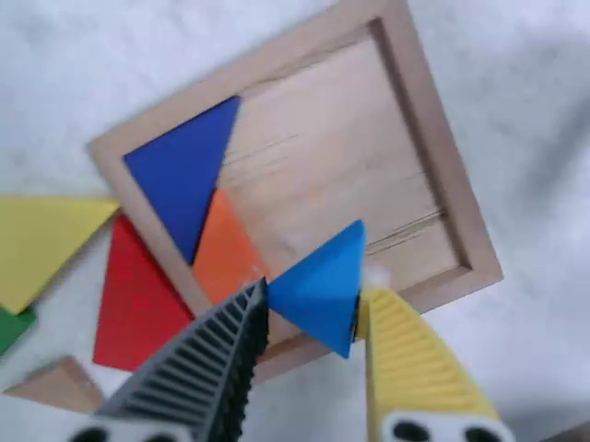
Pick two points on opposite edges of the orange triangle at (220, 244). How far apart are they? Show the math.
Actual size: about 2.4 cm
Edge pixels: (195, 258), (246, 230)
Size in the image = sqrt((246 - 195)^2 + (258 - 230)^2) = 58 px
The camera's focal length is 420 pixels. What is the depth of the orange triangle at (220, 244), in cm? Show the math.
Distance from the camera = focal length * actual size / size in the image = 420 * 2.4 / 58 = 17.4 cm
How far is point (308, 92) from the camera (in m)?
0.156
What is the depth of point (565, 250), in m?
0.174
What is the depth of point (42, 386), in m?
0.189
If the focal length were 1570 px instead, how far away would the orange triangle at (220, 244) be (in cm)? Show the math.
Distance from the camera = focal length * actual size / size in the image = 1570 * 2.4 / 58 = 65.0 cm
